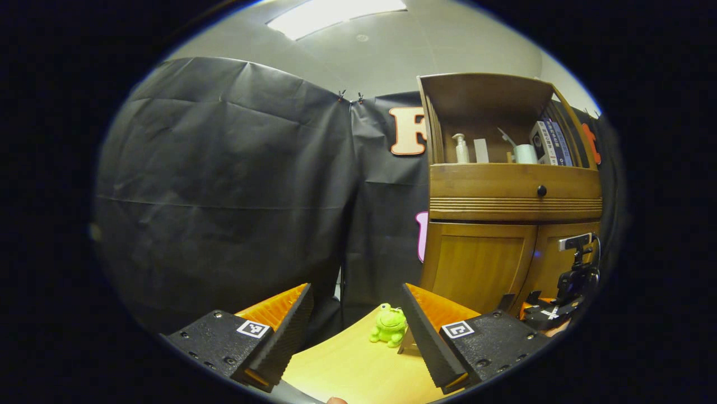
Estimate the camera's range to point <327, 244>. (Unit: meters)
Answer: 0.710 m
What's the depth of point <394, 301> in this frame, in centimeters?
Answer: 83.6 cm
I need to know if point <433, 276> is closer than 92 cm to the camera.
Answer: yes
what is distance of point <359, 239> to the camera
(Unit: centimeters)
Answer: 85.8 cm
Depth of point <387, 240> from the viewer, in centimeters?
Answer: 86.4 cm
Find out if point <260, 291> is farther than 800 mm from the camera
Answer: no
